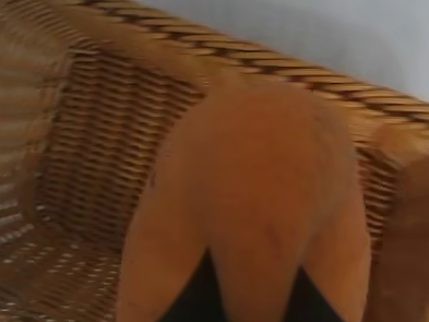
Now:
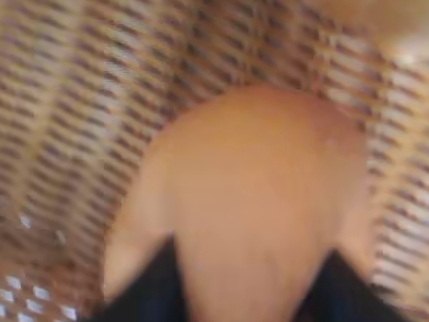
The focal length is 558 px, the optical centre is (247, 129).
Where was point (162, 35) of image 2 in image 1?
[162, 117]
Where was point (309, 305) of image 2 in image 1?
on the gripper
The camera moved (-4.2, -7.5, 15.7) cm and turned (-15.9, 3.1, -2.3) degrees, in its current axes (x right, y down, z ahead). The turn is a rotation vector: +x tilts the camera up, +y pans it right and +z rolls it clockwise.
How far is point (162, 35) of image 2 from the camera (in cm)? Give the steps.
Same point in image 1: (162, 117)
Lens distortion: small
Corrected for the turn = (162, 117) rotated by (15.9, -3.1, 2.3) degrees = (130, -48)
Shift in y = -48 - 35 = -83 px
Pixels from centre = -48 - 129 = -177 px
Depth = (focal length * move down - pixels from centre * move ahead) / shift = (558 * (-7.5) - (-177) * 15.7) / (-83) = (-4185 - (-2778.9)) / (-83) = -1406.1 / (-83) = 16.9 cm
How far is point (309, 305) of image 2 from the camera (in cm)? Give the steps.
Same point in image 1: it moves with the camera, so can't triangulate
Depth: about 8.8 cm
